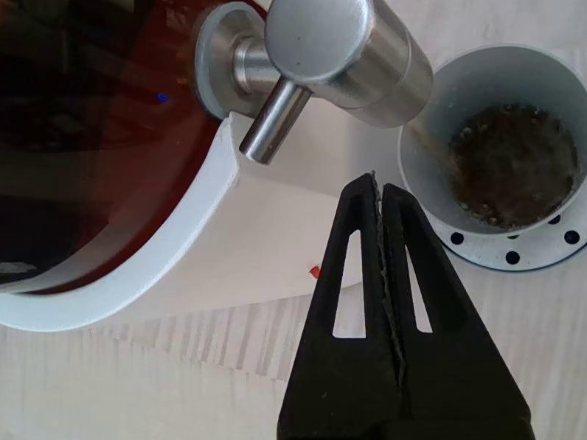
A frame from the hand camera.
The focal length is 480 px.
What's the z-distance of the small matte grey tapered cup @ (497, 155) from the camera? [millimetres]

~239 millimetres

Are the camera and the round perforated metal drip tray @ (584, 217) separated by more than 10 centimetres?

yep

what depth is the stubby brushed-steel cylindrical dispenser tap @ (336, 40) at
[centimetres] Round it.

~9 centimetres

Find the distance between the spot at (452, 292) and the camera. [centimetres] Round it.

~9 centimetres

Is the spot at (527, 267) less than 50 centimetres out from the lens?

yep

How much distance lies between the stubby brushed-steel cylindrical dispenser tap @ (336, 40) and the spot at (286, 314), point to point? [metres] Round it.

~0.33 metres

